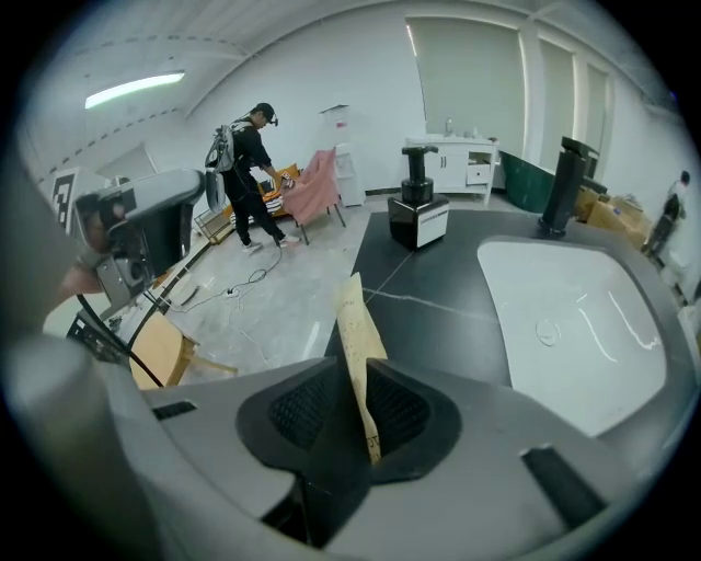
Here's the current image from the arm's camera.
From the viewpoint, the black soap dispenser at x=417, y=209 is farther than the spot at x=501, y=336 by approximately 0.07 m.
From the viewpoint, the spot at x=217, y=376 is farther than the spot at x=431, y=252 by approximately 0.72 m.
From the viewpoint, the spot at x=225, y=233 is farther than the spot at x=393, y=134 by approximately 1.17 m.
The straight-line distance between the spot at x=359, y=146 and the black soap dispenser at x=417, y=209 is 2.55 m.
